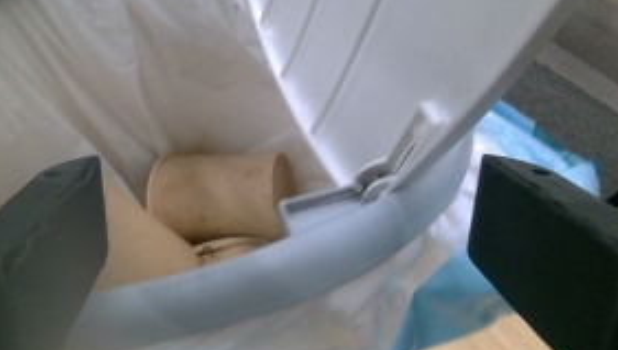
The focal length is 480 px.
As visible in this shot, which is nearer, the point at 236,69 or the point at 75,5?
the point at 75,5

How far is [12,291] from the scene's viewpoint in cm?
6.0

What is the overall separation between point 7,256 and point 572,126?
1.581m

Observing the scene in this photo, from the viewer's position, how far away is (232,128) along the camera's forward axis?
30.6 cm

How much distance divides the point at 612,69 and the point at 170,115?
1670mm

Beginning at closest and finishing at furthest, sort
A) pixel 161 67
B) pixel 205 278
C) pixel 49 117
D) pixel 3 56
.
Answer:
pixel 205 278
pixel 3 56
pixel 49 117
pixel 161 67

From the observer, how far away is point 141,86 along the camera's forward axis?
26.9 centimetres

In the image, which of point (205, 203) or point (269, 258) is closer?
point (269, 258)

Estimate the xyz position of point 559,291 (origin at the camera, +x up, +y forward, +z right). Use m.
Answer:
(-0.018, 0.080, 0.038)

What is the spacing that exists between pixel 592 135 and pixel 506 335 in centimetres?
125.0

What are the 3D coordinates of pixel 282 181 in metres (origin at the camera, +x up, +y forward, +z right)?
(-0.004, 0.304, -0.018)

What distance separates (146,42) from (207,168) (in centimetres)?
9.0

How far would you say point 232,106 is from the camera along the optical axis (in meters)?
0.294

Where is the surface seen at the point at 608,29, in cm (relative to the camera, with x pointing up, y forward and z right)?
(48.6, 169.9, 98.3)

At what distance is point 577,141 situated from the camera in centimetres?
140.2

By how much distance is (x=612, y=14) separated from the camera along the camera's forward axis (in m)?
1.746

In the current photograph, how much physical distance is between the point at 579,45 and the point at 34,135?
178.1 centimetres

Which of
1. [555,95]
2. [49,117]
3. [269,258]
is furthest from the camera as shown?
[555,95]

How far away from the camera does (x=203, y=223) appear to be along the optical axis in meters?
0.298

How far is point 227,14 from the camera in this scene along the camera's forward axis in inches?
9.37

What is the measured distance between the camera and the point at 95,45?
0.772ft

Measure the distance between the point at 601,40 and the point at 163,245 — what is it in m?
1.796

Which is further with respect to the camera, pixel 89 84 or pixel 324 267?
pixel 89 84
